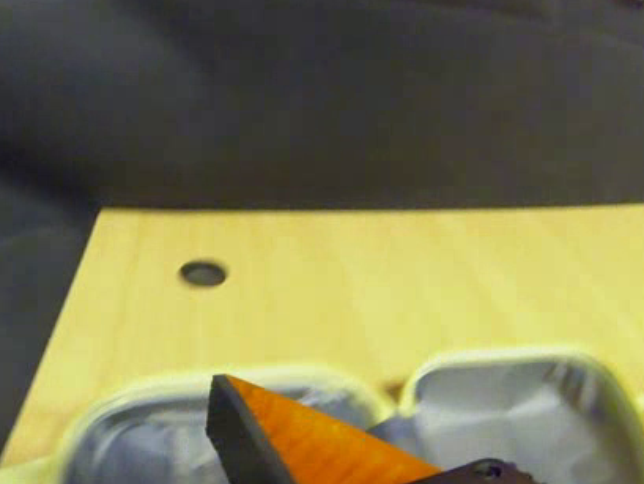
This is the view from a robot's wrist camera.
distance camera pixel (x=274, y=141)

about 54.4 centimeters

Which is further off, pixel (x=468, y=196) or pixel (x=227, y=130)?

pixel (x=468, y=196)

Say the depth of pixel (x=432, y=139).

about 56.0 centimeters

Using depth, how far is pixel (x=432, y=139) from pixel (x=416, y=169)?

about 4.7 centimeters

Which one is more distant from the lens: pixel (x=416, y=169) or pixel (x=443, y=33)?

pixel (x=416, y=169)

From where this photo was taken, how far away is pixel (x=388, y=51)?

about 47.8 centimeters

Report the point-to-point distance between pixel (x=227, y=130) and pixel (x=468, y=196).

about 32.1 centimeters

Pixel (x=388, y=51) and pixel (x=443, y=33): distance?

about 6.4 centimeters

